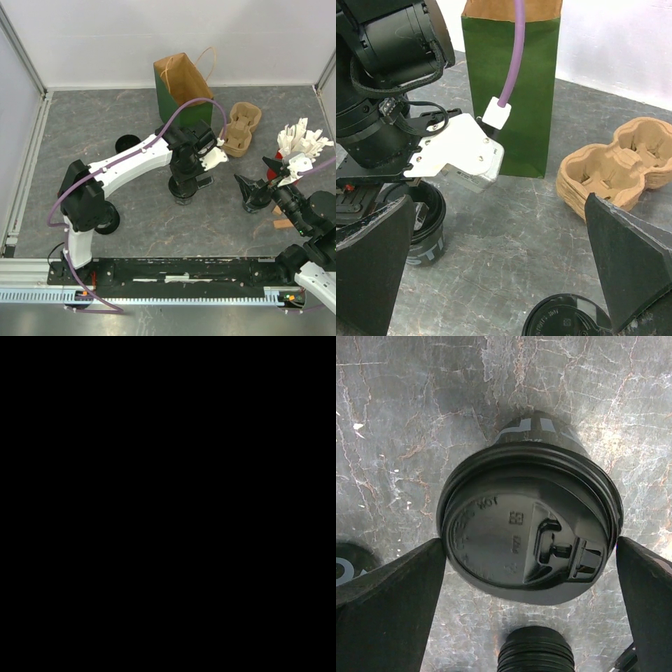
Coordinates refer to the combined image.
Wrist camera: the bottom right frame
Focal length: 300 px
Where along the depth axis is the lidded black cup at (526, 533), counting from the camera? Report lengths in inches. 5.4 in
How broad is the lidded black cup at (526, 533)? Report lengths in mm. 87 mm
